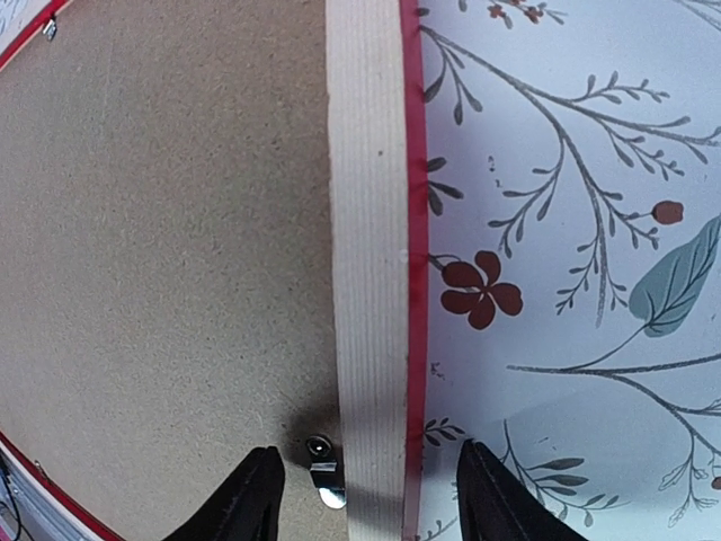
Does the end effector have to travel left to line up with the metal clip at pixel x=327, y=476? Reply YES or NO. YES
